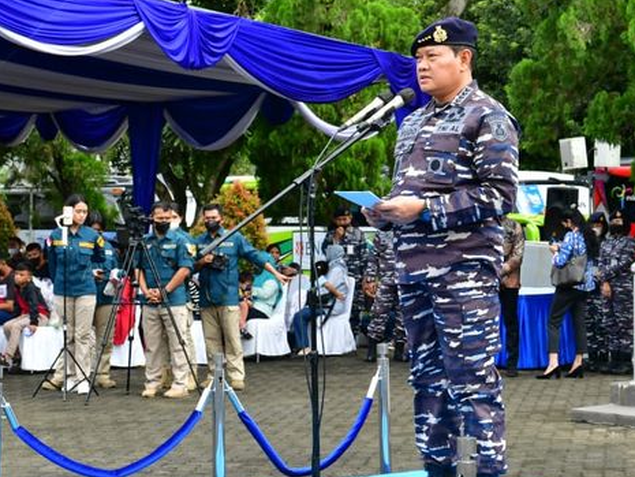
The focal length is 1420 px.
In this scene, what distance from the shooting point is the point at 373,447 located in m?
10.2

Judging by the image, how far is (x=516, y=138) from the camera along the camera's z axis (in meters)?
5.71

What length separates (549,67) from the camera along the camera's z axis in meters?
20.6

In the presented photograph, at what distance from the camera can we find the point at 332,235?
18.3m

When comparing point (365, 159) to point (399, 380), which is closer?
point (399, 380)

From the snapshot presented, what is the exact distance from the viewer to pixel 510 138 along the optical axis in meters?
5.64

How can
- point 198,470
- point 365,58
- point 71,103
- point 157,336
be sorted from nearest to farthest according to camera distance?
point 198,470, point 157,336, point 365,58, point 71,103

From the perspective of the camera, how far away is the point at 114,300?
14586mm

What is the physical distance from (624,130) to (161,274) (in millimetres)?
9361

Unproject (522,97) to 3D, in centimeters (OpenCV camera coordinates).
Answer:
(305, -210, 2102)

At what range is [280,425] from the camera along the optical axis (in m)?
11.7

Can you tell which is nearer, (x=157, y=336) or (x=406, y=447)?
(x=406, y=447)

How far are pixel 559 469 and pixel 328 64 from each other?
8.51 metres

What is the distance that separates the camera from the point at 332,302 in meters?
17.5

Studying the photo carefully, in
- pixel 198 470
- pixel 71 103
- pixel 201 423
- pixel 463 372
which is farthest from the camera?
pixel 71 103

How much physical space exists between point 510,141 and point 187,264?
8.17m

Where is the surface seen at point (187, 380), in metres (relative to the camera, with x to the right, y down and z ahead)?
(-1.32, 1.44, 14.47)

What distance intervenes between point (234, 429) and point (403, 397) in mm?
2870

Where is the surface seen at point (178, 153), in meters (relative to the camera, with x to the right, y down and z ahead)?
(-2.84, -1.73, 29.12)

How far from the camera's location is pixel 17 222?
1350 inches

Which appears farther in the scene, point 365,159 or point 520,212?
point 520,212

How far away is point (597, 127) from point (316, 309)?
14585mm

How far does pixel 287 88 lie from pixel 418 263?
11.1 meters
